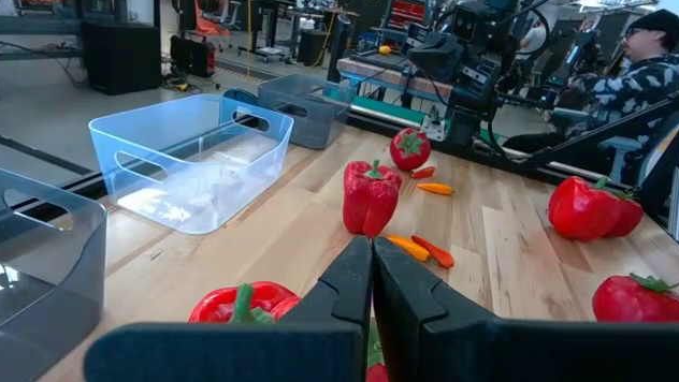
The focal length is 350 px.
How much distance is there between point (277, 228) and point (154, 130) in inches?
7.14

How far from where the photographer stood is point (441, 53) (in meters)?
0.51

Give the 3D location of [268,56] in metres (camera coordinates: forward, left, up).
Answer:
(5.066, 1.036, 1.959)

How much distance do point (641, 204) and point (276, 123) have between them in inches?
26.91

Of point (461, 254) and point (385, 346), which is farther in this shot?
point (461, 254)

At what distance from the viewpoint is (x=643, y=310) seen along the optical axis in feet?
0.93

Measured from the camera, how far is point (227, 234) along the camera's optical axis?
13.64 inches

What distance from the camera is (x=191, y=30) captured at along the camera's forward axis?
14.377 ft

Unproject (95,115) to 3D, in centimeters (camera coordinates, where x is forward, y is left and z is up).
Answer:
(273.6, 192.8, 59.7)

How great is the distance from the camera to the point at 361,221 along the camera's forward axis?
1.222ft

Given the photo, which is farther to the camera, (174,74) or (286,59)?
(286,59)

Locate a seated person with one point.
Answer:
[640,73]

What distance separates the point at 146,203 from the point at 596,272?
51.4cm

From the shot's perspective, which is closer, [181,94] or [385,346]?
[385,346]

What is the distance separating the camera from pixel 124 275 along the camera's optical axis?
275 mm

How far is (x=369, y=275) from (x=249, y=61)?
5.33 m

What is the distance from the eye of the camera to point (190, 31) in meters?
4.38

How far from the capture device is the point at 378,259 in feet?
0.28
